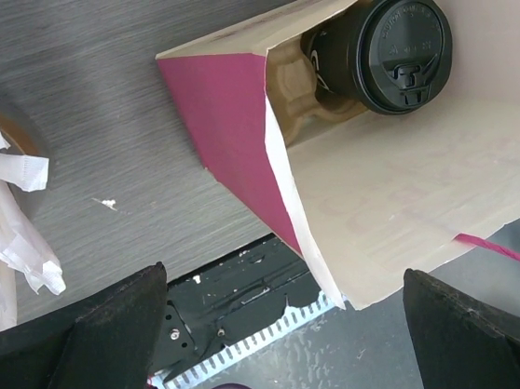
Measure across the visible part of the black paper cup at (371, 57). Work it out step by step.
Real size ≈ 12.1 cm
Endpoints: (308, 57), (451, 57)
Size in pixels = 451 − 308 = 143 px
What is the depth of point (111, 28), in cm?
33.0
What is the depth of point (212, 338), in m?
0.454
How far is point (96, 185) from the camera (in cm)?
36.2
